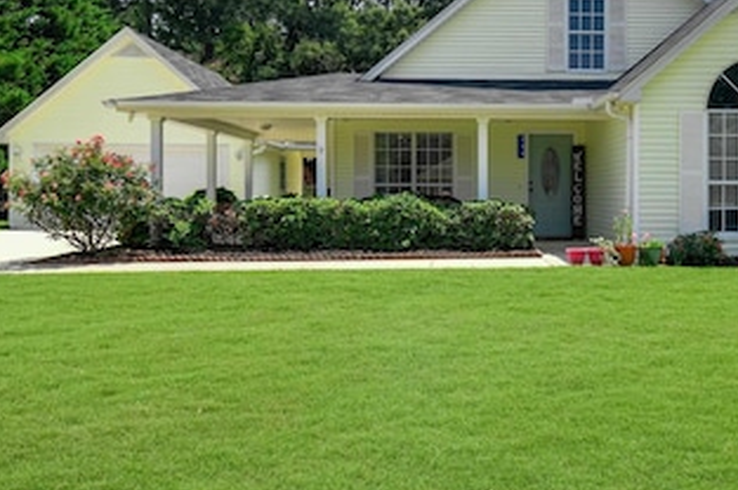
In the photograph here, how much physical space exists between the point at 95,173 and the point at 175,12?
2792cm

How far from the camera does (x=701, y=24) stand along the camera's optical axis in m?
13.6

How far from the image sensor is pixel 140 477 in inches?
177

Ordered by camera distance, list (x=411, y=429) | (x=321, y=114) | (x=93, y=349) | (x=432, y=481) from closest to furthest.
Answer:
(x=432, y=481) → (x=411, y=429) → (x=93, y=349) → (x=321, y=114)

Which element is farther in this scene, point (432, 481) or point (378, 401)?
point (378, 401)

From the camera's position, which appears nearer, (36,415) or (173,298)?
(36,415)

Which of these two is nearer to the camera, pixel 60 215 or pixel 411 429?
pixel 411 429

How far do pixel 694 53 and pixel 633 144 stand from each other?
1.88m

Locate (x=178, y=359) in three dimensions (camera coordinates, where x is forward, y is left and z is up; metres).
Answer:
(7.10, 1.48, -0.89)

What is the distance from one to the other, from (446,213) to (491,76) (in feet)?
14.6

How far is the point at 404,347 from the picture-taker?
23.8 ft

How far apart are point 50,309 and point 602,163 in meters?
11.0

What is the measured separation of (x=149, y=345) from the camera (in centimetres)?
769

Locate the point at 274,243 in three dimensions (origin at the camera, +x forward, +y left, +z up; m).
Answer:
(15.22, 1.58, 0.04)

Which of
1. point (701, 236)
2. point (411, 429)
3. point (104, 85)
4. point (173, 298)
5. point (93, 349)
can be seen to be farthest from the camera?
point (104, 85)

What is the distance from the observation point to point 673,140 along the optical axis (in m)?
14.1

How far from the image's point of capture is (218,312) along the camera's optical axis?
925 cm

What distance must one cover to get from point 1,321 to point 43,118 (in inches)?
682

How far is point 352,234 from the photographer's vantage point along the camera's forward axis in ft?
48.9

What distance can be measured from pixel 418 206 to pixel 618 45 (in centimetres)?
630

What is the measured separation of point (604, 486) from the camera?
13.3 ft

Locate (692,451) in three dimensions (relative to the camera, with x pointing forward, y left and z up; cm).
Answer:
(447, -172, -110)

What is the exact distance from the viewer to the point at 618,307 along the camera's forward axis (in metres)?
8.99
